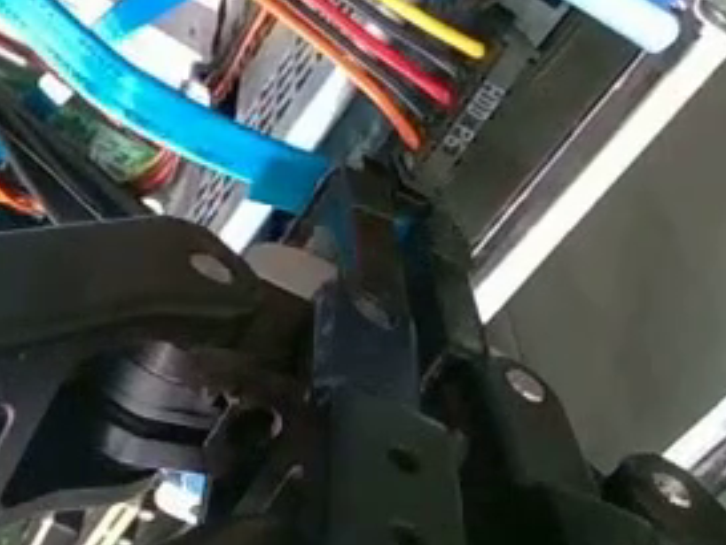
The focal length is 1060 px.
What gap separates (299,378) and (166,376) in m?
0.015

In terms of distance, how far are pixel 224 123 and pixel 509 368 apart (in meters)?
0.056

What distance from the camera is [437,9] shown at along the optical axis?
0.493 ft

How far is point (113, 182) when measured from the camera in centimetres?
25.3

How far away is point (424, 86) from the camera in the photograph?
0.492 feet

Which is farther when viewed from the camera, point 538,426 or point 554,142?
point 554,142

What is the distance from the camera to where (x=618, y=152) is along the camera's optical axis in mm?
158

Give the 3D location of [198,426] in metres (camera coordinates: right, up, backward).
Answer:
(-0.017, -0.016, -0.108)

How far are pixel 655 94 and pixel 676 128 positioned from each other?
110mm

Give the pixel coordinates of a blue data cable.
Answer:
[102,33]

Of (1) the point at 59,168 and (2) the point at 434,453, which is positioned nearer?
(2) the point at 434,453

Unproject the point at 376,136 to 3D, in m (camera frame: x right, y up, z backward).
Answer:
(0.002, 0.020, -0.161)

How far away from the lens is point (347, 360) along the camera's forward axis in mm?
106

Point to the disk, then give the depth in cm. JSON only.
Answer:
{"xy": [331, 243], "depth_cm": 13.5}

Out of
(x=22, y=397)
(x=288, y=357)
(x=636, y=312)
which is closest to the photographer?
(x=22, y=397)

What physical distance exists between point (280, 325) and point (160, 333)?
0.017m

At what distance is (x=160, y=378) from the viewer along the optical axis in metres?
0.105

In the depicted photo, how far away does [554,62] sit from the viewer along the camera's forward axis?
0.494ft

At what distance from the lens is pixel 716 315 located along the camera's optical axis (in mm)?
198
